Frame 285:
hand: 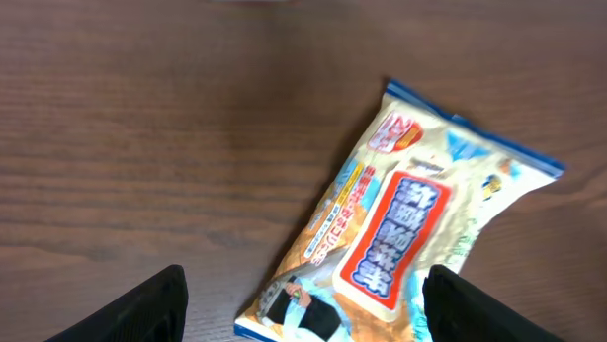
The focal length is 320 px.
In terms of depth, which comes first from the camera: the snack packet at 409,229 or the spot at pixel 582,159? the snack packet at 409,229
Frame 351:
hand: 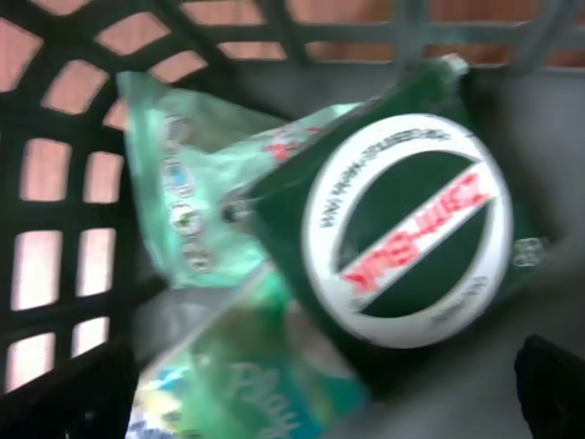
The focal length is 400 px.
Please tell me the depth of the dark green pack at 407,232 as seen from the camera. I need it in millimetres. about 98 millimeters
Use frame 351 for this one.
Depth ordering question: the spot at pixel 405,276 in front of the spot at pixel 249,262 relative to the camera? yes
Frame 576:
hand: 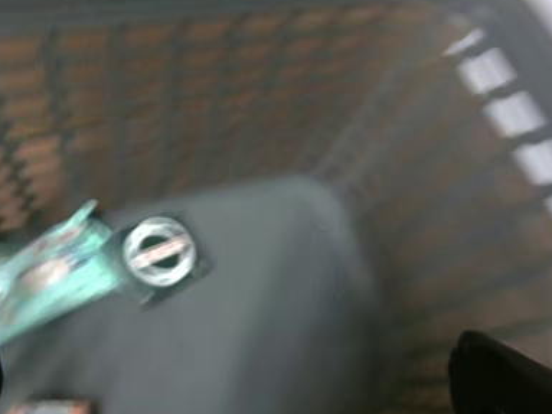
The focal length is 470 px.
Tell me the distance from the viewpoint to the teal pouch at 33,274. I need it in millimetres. about 338 millimeters
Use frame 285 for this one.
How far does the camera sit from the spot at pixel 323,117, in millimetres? about 267 millimeters
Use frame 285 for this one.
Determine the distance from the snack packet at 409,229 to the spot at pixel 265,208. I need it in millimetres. about 107 millimeters
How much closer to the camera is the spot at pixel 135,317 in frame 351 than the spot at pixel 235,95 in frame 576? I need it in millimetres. 166 millimeters
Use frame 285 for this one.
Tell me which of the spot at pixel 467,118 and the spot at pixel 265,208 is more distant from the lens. the spot at pixel 467,118
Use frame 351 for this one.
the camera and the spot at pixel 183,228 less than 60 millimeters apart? no
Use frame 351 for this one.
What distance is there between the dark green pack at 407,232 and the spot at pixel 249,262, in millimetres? about 65 millimeters
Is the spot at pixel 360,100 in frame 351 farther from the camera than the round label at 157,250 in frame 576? no
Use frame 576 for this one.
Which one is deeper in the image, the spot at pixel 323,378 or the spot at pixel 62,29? the spot at pixel 323,378
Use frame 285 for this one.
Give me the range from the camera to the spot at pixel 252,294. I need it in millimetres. about 236 millimeters
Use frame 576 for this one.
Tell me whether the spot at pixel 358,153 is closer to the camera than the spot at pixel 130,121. no
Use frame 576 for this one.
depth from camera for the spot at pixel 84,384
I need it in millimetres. about 351 millimeters
